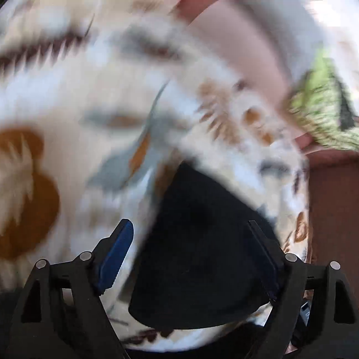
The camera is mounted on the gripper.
(1) Please report the distance between the lens and the green patterned pillow seen at (326, 108). In centimetres, please.
Solution: 39.4 cm.
(2) For this image, determine the depth of point (259, 314). In centimetres, please.
Solution: 23.5 cm.
(3) point (205, 265) or point (312, 147) nearer to camera
Solution: Point (205, 265).
(4) What's the spatial distance between point (192, 280) and the green patterned pillow seen at (326, 108) (centimetres)?
Solution: 66.4 cm.
(5) what is distance of point (192, 280) to the camera
In centimetres, please.
Solution: 16.1 cm.
(6) Quick one: depth of point (179, 228) (centimetres)?
Solution: 17.1 cm.
(7) Measure the straight-line distance from point (205, 265) to point (321, 201). In centimetres, please.
Solution: 75.8 cm.
(8) What is the depth value of point (321, 201) (centimetres)?
Solution: 58.6 cm.
